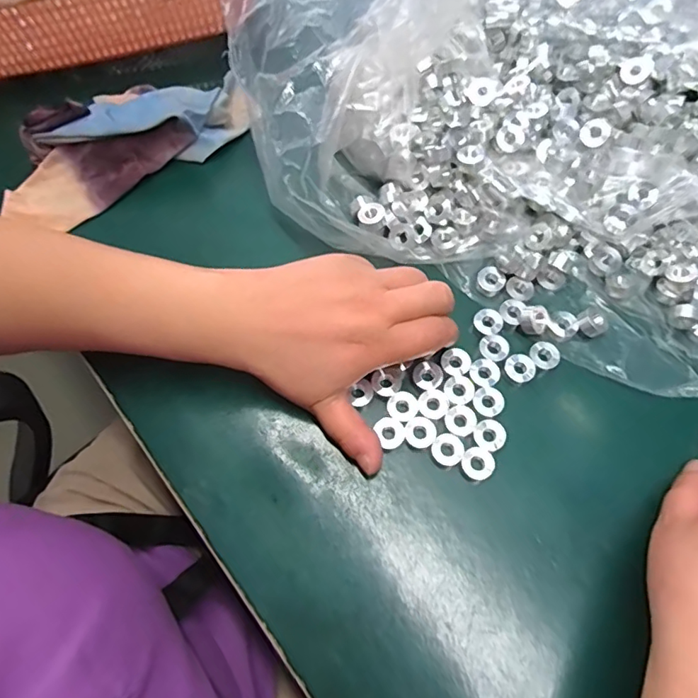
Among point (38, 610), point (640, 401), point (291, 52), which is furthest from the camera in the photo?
point (291, 52)

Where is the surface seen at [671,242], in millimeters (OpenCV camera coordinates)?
(207, -68, 338)

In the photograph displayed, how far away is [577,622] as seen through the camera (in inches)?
10.40

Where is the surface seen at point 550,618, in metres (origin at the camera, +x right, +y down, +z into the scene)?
(0.102, 0.137, 0.267)

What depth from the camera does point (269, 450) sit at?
30.1 cm

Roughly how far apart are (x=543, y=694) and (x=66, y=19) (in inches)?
20.15

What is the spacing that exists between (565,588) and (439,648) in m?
0.072

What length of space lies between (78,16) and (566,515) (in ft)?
1.503

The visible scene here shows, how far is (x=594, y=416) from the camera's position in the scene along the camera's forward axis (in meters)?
0.309

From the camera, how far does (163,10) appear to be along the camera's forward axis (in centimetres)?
38.6

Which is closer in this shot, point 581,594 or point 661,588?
point 661,588

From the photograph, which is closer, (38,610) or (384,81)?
(38,610)

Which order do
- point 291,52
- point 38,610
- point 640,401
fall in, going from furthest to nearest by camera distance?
point 291,52
point 640,401
point 38,610

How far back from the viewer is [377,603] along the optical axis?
0.271 meters

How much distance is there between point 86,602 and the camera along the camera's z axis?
247 millimetres

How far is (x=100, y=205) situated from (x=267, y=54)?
0.514ft

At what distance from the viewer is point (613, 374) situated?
31.9 centimetres

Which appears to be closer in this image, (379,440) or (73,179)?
(379,440)

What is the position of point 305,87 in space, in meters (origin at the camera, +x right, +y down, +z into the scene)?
(-0.028, -0.166, 0.335)

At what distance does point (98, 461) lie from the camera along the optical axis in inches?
19.91

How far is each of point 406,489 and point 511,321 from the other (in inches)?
4.85

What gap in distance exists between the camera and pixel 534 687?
256mm

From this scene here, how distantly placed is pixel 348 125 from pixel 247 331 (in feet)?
0.556
